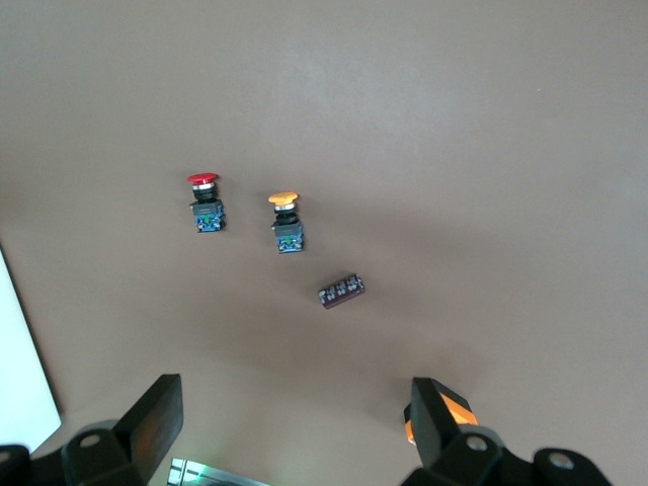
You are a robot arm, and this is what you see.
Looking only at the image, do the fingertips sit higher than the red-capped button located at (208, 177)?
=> No.
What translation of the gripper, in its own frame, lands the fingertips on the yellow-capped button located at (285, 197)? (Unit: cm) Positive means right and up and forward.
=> (-4.1, 8.0, 36.8)
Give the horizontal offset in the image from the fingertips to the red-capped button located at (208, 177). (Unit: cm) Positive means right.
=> -14.4
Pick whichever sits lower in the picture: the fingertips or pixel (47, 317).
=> The fingertips.
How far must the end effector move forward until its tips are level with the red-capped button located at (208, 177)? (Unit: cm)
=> 37.6
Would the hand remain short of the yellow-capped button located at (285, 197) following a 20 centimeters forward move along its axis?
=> Yes.
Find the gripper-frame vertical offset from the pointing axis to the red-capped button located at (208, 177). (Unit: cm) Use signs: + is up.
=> 10.7
